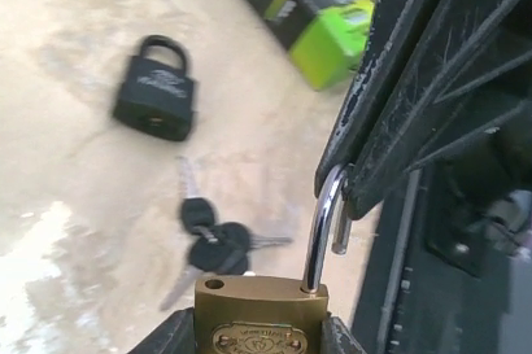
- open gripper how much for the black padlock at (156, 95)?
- approx. 4.9 centimeters
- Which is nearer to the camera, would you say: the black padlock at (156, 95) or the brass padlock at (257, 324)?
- the brass padlock
